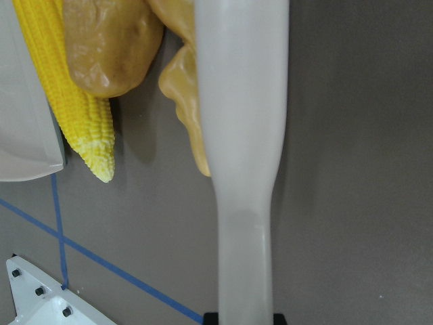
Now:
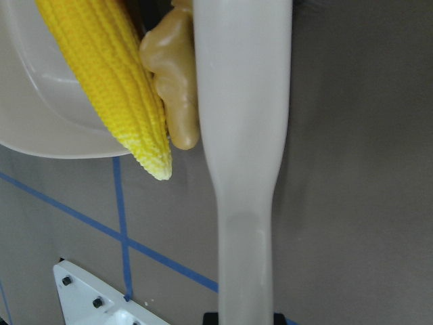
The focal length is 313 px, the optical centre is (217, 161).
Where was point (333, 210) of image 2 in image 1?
[190, 215]
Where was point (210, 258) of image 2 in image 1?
[120, 251]
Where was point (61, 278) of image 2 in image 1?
[11, 271]
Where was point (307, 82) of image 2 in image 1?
[168, 125]
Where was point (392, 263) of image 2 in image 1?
hidden
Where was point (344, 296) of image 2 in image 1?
[203, 278]
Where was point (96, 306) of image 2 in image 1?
[38, 294]
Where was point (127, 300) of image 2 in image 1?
[63, 289]
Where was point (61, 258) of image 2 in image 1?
[14, 254]
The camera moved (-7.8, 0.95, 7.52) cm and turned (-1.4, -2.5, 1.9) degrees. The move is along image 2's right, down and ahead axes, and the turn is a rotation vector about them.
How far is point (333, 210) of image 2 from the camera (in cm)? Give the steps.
Match in image 1: (190, 215)
Lens distortion: small
With the camera's turn undone = (190, 215) rotated by (1.4, 2.5, -1.9) degrees = (205, 208)
Shift in x = 205 − 333 = -128 px
Pixels from centre = 205 − 217 = -12 px
Depth = (focal length × move right − pixels from centre × move ahead) ÷ shift = (313 × (-7.8) − (-12) × 7.52) ÷ (-128) = (-2441.4 − (-90.24)) ÷ (-128) = -2351.16 ÷ (-128) = 18.4 cm
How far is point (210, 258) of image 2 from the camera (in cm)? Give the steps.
Match in image 1: (120, 251)
Lens distortion: small
With the camera's turn undone = (120, 251) rotated by (1.4, 2.5, -1.9) degrees = (138, 245)
Shift in x = 138 − 210 = -72 px
Pixels from centre = 138 − 217 = -79 px
Depth = (focal length × move right − pixels from centre × move ahead) ÷ shift = (313 × (-7.8) − (-79) × 7.52) ÷ (-72) = (-2441.4 − (-594.08)) ÷ (-72) = -1847.32 ÷ (-72) = 25.7 cm
